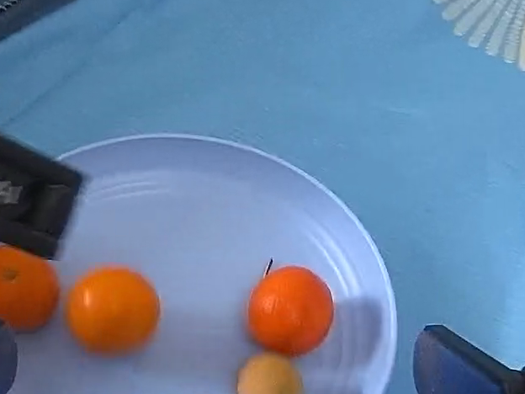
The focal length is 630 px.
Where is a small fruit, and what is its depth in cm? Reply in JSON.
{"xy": [270, 385], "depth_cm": 23.4}
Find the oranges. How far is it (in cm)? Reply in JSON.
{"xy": [111, 309], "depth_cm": 24.7}
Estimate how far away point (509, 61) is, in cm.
41.9
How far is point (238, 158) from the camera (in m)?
0.321
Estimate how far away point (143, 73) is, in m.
0.398
